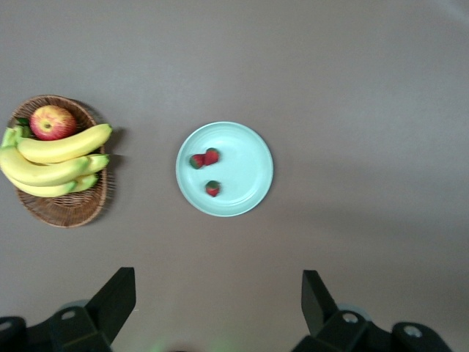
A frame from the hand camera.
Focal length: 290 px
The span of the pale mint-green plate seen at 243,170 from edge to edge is 20.0 centimeters.
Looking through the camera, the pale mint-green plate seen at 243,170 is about 60.2 centimeters away.
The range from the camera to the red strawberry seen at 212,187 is 59.3 centimeters.
